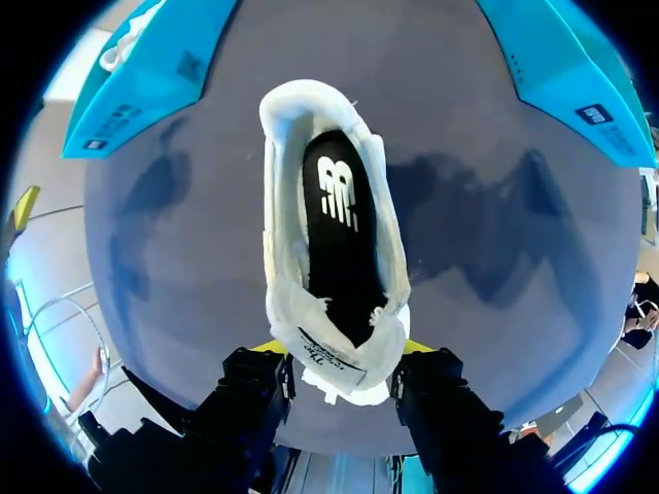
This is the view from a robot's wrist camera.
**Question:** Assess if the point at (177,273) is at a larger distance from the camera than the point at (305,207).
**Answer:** Yes.

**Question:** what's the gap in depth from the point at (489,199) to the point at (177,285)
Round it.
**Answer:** 6 cm.

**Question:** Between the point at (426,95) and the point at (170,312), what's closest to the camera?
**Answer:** The point at (426,95).

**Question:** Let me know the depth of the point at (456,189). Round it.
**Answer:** 19 cm.

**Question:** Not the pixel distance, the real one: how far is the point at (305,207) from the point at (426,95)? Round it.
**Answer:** 17 cm.

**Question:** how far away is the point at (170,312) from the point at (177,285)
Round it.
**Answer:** 7 cm.

